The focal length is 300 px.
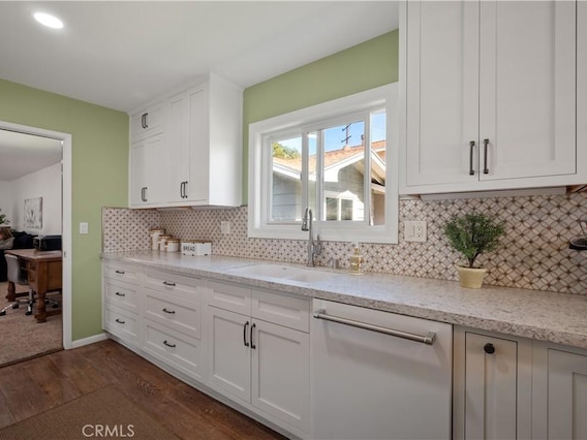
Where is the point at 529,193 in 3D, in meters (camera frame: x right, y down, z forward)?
(1.10, -0.12, 1.35)

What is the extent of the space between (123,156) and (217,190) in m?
1.55

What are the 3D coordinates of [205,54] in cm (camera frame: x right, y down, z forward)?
(-63, -119, 215)

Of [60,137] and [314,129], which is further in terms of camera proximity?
[60,137]

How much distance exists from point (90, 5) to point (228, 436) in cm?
253

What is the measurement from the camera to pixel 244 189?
2.69 m

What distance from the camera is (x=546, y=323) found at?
91 centimetres

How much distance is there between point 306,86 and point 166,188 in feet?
5.31

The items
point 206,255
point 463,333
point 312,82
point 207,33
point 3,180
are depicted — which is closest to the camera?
point 463,333

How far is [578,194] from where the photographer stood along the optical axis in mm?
1269

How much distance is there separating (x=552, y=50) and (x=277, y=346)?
1775 mm

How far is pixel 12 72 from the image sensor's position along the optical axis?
2.46 metres

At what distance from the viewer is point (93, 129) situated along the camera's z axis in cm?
312

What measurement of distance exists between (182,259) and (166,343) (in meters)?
0.66

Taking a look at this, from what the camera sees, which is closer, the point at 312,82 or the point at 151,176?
the point at 312,82

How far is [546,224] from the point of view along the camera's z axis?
135 centimetres

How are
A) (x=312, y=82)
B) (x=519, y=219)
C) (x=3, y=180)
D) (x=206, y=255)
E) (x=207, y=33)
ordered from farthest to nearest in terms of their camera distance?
1. (x=3, y=180)
2. (x=206, y=255)
3. (x=312, y=82)
4. (x=207, y=33)
5. (x=519, y=219)

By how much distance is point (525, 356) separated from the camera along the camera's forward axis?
3.08ft

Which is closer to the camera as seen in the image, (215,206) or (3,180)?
(215,206)

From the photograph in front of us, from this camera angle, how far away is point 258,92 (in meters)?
2.61

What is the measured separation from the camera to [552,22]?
1083 mm

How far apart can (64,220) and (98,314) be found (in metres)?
1.01

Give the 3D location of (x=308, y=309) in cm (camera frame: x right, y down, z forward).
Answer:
(8, 45, 149)
